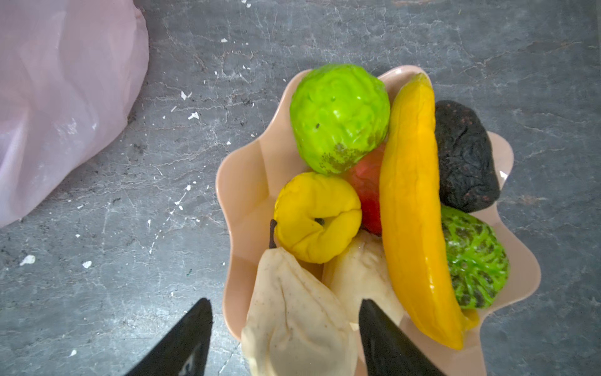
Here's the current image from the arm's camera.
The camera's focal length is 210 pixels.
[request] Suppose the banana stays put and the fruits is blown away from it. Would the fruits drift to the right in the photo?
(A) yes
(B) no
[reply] B
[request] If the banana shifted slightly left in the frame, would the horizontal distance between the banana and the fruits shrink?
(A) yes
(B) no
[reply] A
